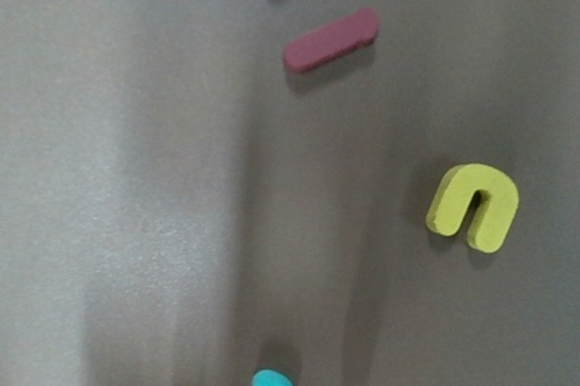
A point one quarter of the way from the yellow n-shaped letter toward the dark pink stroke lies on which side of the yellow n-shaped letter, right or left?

Left.

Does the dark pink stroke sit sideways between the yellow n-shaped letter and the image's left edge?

Yes.

